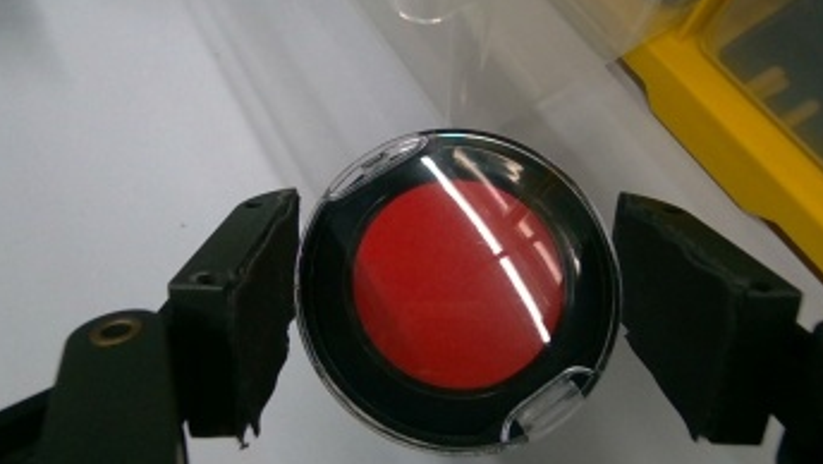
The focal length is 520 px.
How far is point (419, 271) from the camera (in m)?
0.083
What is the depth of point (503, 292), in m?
0.082
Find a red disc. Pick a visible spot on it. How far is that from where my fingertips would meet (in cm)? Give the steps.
Where the fingertips would meet: pixel (444, 216), depth ≈ 11.2 cm
Red disc: pixel (458, 271), depth ≈ 8.3 cm
Forward = object depth - fingertip depth = 8.3 - 11.2 = -2.9 cm
Right of the fingertips ≈ 0.0 cm
Down from the fingertips ≈ 0.7 cm
Straight-line distance = sqrt(forward^2 + right^2 + down^2) = sqrt((-2.9)^2 + 0.0^2 + 0.7^2) = 3.0 cm
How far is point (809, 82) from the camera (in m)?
0.153
